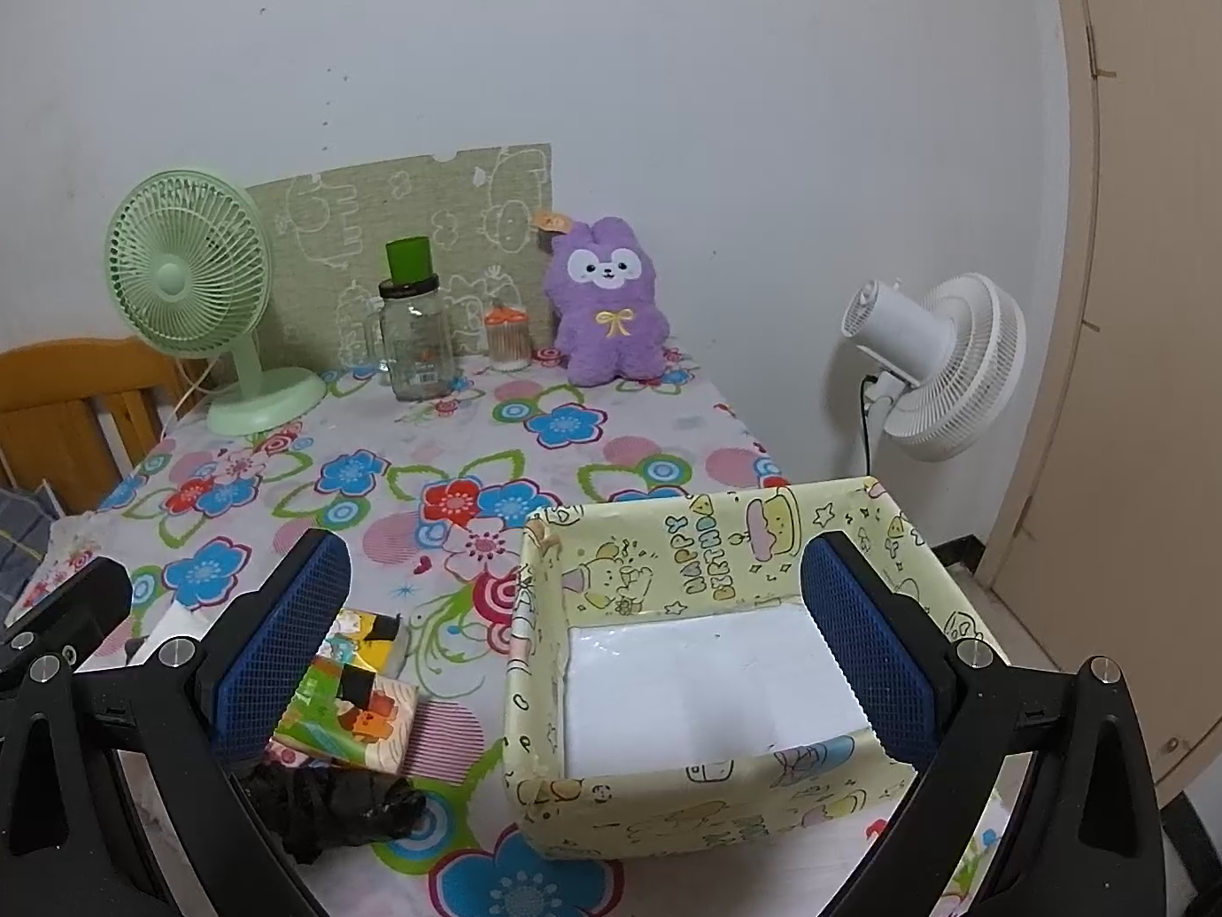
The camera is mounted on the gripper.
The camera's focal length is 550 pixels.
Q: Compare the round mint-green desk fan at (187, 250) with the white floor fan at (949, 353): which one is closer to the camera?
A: The closer one is the round mint-green desk fan.
